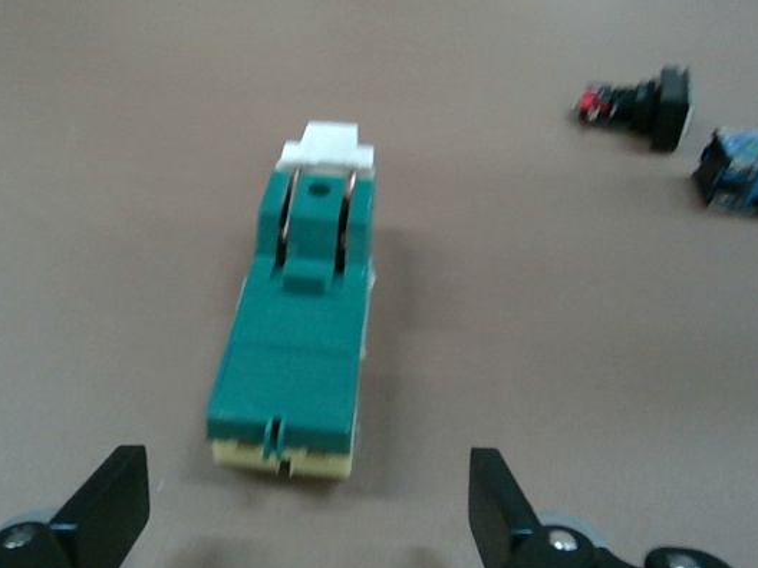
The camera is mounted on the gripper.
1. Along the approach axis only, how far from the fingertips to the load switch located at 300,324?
It's 23 mm.
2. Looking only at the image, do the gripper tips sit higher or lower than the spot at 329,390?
In the image, the gripper tips appear lower than the spot at 329,390.
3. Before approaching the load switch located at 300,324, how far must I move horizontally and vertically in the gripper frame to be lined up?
It's 4 mm to the left and 42 mm up.
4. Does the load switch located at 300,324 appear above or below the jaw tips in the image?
The load switch located at 300,324 appears above the jaw tips in the image.
